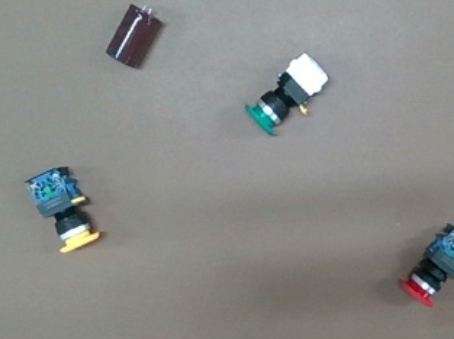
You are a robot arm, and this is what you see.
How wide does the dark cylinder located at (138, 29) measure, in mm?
32 mm.
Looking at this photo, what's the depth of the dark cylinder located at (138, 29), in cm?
51 cm.
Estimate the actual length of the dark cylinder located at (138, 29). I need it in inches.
2 in.
